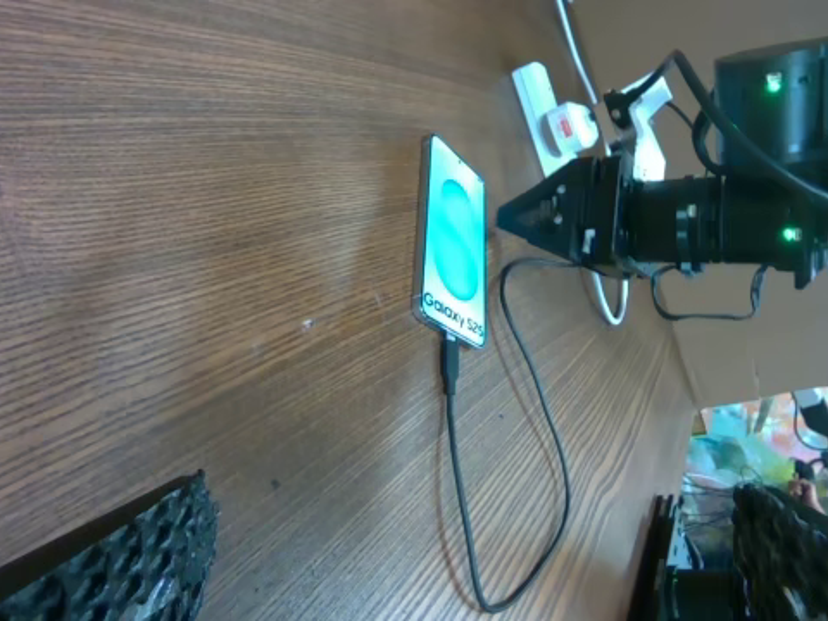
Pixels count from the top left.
(1) What direction, left or right, puts the gripper in line with the phone?
Solution: left
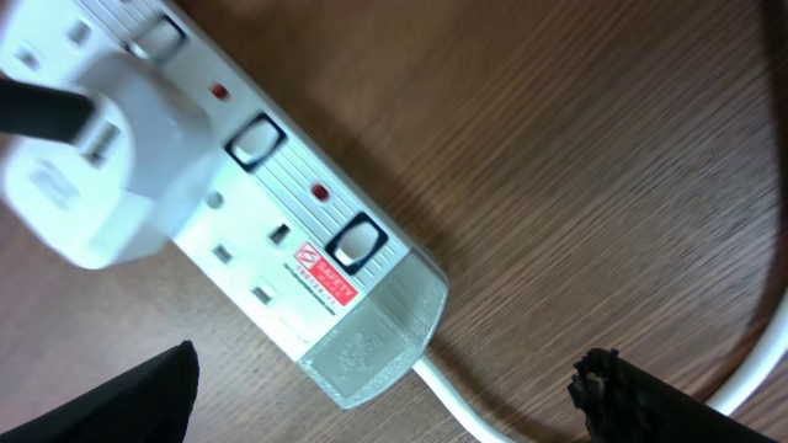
(2) What direction, left or right, puts the gripper in line with the red marking at <310, 259>?
Solution: left
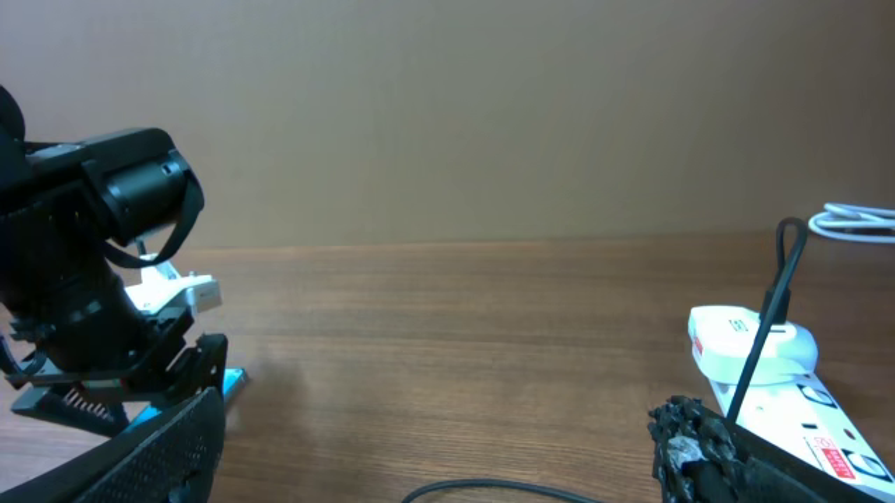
(3) What direction, left or right, puts the gripper in line with the red marking at <834, 456>?
Solution: right
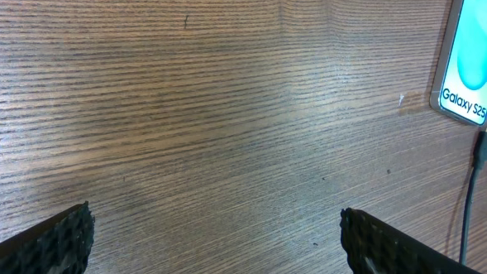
(4) What direction, left or right, puts the gripper in line with the phone?
Solution: right
